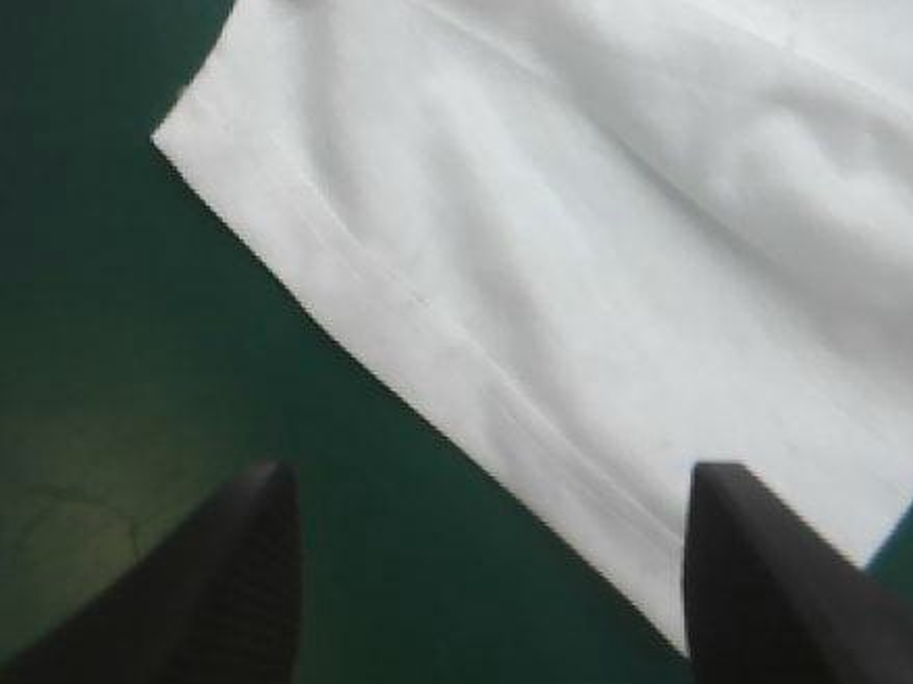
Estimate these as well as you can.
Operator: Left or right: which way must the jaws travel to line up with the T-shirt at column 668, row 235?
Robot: Right
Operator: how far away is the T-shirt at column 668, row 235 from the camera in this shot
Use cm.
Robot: 23 cm
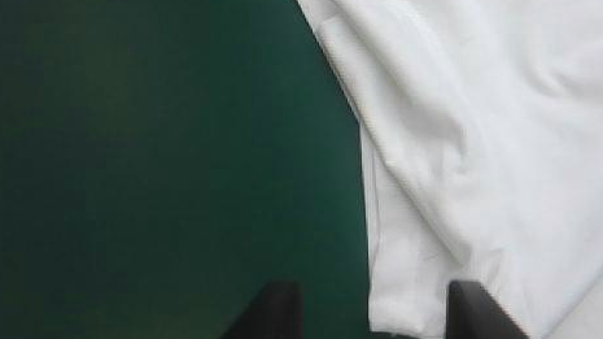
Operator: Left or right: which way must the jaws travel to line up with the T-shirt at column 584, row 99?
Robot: Right
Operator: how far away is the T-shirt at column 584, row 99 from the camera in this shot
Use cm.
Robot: 34 cm
